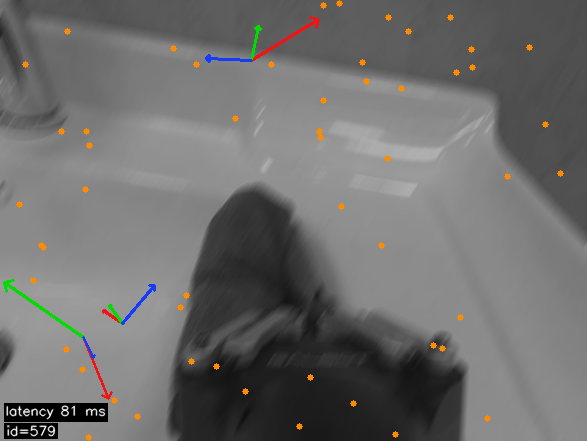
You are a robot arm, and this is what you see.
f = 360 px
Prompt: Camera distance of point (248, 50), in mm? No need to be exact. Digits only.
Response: 329

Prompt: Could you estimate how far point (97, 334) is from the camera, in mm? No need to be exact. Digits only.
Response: 285

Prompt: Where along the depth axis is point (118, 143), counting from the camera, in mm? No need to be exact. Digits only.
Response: 304

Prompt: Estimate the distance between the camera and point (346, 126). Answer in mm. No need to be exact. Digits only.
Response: 327

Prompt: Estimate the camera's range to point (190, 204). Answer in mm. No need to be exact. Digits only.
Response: 285

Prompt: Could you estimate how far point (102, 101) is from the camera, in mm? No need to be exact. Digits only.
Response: 328

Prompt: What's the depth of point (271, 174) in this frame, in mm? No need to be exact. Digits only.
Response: 312

